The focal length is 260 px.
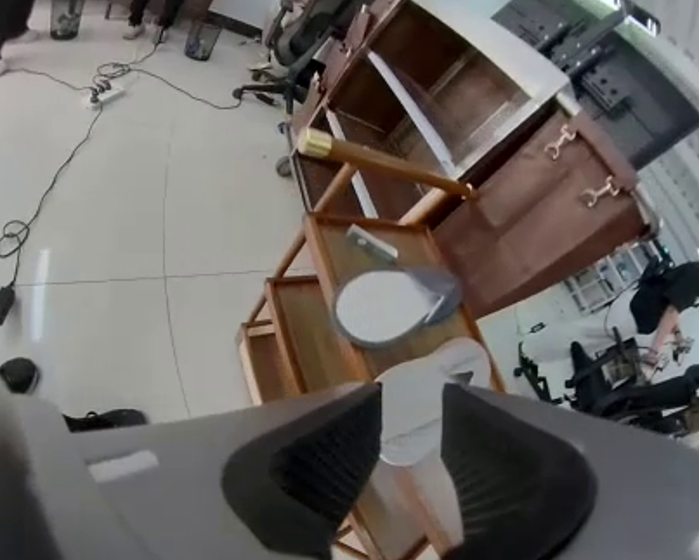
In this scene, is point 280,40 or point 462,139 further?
point 280,40

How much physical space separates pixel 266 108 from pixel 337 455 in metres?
1.989

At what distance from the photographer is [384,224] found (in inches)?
19.43

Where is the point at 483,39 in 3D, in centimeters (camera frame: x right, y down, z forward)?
(29.0, -58.5, 41.9)

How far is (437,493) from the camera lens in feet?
0.951

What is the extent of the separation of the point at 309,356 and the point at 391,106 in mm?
1162

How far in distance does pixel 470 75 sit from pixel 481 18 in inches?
21.67

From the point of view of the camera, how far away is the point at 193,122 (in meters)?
1.216

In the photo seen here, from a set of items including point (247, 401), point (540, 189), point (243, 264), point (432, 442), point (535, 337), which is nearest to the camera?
point (432, 442)

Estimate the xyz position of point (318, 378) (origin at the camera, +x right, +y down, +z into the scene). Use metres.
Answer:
(-0.067, 0.199, 0.528)

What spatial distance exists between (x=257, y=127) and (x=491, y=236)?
1530 mm

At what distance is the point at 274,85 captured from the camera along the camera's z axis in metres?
1.504

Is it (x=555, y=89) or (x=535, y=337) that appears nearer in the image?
(x=555, y=89)

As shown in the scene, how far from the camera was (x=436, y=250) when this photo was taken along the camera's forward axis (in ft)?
1.807

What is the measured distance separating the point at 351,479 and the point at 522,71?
679 millimetres

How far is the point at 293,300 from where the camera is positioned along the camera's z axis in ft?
1.926

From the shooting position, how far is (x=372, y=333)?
332 millimetres

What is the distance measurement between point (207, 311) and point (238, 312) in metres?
0.110

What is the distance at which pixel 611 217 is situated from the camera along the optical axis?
29.7cm

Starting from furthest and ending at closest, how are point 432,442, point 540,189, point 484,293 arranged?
point 484,293 > point 540,189 > point 432,442

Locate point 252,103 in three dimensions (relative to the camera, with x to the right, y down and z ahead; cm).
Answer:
(-69.7, -113.6, 152.2)

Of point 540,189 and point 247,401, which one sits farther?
point 247,401

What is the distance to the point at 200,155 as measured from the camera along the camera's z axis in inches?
45.66
